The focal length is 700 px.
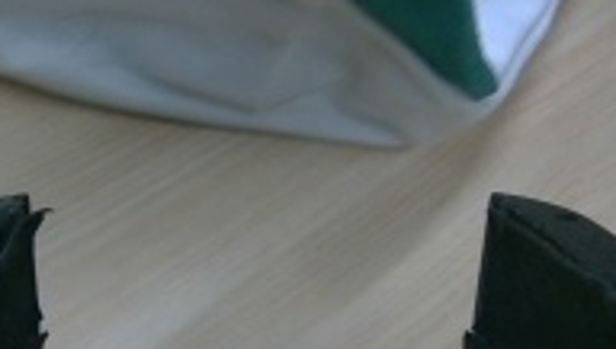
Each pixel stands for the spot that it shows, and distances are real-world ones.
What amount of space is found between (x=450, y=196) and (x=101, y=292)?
85 mm

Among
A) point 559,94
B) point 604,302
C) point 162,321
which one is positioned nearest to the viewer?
point 604,302

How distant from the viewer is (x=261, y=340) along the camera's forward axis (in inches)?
5.54

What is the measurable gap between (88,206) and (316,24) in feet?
0.205

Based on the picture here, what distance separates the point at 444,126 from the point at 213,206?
0.062m

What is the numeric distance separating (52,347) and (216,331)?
3.3 centimetres

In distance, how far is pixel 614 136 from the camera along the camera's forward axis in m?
0.197

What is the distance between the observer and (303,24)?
5.78 inches

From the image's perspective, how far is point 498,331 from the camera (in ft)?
0.317

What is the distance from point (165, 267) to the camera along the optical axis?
0.145m

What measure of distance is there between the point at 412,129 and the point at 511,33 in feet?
0.183

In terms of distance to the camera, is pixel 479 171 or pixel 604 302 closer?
pixel 604 302

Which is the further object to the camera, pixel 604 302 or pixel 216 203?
pixel 216 203

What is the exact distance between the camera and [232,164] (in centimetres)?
16.3

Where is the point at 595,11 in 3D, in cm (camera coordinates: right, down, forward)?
(8.5, -4.9, 22.5)

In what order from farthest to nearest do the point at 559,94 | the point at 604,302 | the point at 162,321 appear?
the point at 559,94 > the point at 162,321 > the point at 604,302

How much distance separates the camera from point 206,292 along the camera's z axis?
0.471 feet

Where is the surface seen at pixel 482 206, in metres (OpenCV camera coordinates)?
(0.041, 0.008, 0.174)

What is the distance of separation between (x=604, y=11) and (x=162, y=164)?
14.7cm

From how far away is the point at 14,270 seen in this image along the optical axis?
8.2cm

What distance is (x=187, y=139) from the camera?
16.4 centimetres

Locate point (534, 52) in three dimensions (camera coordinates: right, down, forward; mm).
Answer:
(62, -34, 208)

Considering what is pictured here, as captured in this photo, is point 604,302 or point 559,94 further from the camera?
point 559,94
